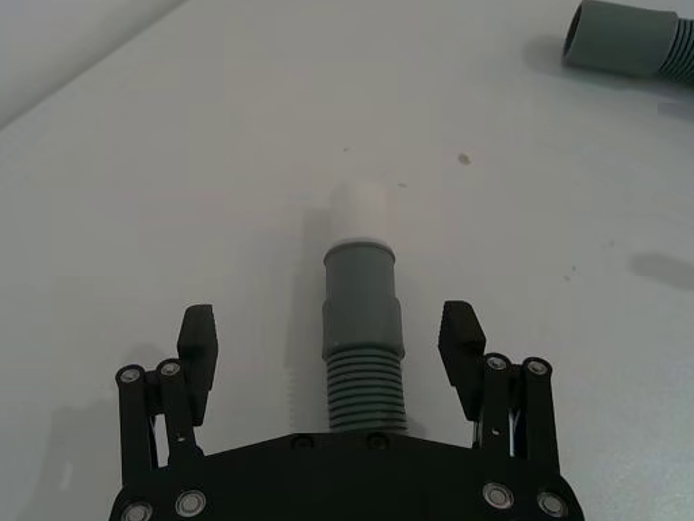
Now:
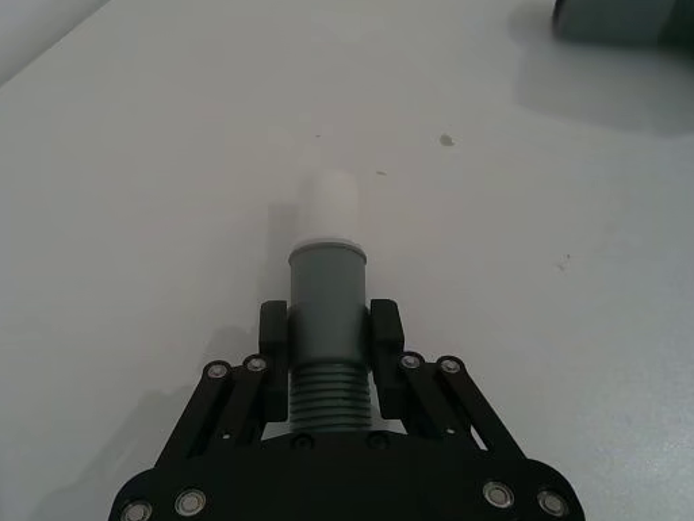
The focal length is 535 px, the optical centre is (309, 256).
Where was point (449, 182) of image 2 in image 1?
[465, 196]
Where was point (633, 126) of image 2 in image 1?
[638, 151]
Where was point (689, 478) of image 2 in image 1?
[687, 473]
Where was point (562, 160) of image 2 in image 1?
[570, 179]
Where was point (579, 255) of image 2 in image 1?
[586, 265]
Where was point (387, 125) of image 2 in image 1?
[409, 143]
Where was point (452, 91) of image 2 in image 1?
[469, 114]
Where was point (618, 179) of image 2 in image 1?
[623, 198]
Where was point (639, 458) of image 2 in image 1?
[639, 452]
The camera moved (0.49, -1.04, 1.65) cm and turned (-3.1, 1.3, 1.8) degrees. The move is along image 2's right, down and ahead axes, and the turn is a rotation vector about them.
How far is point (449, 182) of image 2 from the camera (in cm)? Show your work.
Same point in image 1: (465, 196)
Lens distortion: small
Corrected for the turn = (465, 196) rotated by (3.1, -1.3, -1.8) degrees = (451, 162)
Shift in y = 162 − 182 = -20 px
Pixels from centre = 162 − 256 = -94 px
Depth = (focal length × move down − pixels from centre × move ahead) / shift = (535 × (-1.04) − (-94) × 1.65) / (-20) = (-556.4 − (-155.1)) / (-20) = -401.3 / (-20) = 20.1 cm
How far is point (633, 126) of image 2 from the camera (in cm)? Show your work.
Same point in image 1: (638, 151)
Lens distortion: small
Corrected for the turn = (638, 151) rotated by (3.1, -1.3, -1.8) degrees = (622, 112)
Shift in y = 112 − 126 = -14 px
Pixels from centre = 112 − 256 = -144 px
Depth = (focal length × move down − pixels from centre × move ahead) / shift = (535 × (-1.04) − (-144) × 1.65) / (-14) = (-556.4 − (-237.6)) / (-14) = -318.8 / (-14) = 22.8 cm
